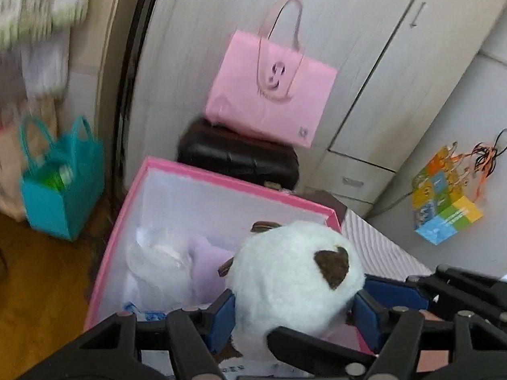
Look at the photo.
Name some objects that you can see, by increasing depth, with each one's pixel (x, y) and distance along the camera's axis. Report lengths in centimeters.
- pink storage box: [188, 200], 29.1 cm
- purple plush toy: [206, 258], 30.2 cm
- teal bag: [59, 194], 60.8 cm
- black case: [204, 145], 76.2 cm
- colorful paper bag: [442, 208], 79.4 cm

